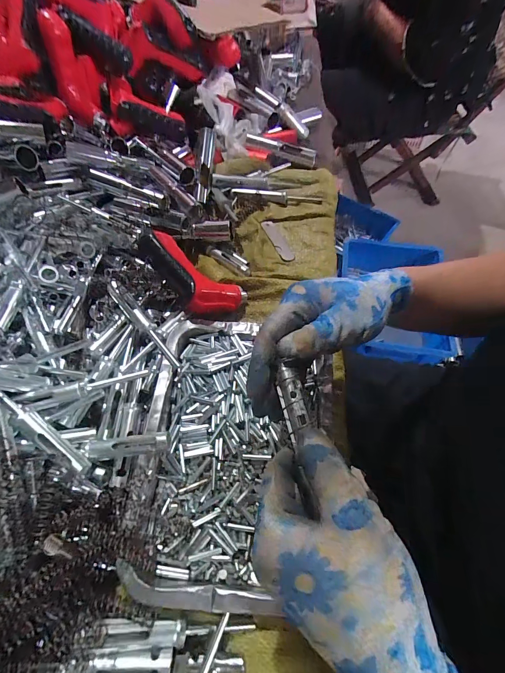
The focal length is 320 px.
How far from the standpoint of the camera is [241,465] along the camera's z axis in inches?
11.90

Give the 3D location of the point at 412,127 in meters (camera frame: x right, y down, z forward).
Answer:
(0.566, -0.740, 1.118)

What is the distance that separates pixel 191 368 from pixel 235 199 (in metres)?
0.300

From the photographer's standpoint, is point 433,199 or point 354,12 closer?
point 354,12

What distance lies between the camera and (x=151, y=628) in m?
0.231

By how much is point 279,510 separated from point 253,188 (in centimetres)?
46.3

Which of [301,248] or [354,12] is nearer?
[301,248]

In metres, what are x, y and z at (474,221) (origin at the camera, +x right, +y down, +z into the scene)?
(1.096, -0.569, 1.561)

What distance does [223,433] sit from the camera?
0.311m

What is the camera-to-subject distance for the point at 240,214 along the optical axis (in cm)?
48.7

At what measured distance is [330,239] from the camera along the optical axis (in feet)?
1.503

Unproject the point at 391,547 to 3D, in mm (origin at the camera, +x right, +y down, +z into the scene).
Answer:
(67, 102, 152)

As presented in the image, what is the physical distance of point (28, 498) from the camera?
255mm

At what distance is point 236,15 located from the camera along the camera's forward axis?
679mm

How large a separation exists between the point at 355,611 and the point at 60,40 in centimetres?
69.4

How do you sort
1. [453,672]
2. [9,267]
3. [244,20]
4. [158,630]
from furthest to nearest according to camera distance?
[244,20] → [9,267] → [158,630] → [453,672]

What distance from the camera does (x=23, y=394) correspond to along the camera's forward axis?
11.40 inches

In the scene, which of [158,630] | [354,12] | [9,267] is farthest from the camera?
[354,12]

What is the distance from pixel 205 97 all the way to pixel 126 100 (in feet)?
0.405

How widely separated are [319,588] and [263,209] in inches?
18.38

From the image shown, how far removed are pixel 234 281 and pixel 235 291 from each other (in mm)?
19

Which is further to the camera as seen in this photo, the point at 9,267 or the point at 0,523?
the point at 9,267

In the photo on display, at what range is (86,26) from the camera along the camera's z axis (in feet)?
1.496
